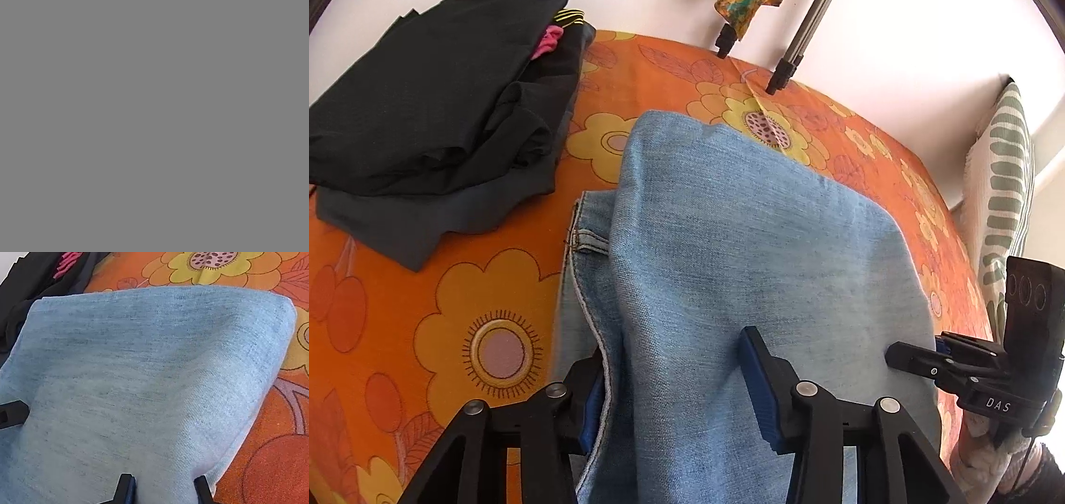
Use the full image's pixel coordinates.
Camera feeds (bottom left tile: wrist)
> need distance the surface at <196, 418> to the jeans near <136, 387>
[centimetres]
4.7
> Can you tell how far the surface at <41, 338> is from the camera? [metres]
0.208
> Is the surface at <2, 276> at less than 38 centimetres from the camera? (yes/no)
no
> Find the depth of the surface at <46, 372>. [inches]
7.6
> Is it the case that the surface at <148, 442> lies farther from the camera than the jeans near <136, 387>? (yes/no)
no
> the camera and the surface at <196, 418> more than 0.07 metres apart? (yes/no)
yes
